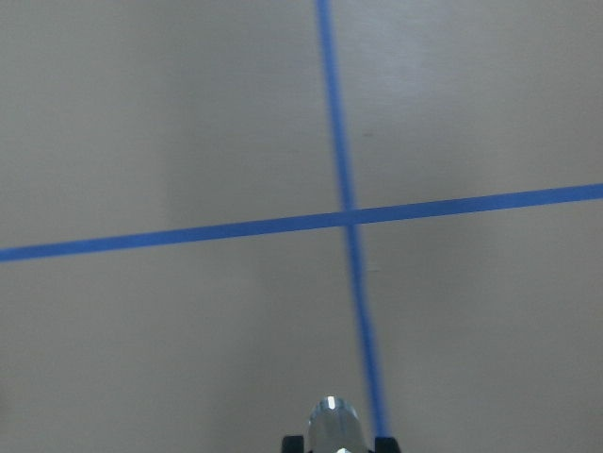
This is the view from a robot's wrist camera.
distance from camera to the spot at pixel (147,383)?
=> 12.8 in
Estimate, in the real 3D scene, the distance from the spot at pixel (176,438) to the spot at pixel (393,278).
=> 7.8 in
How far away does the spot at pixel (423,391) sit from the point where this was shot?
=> 11.8 in
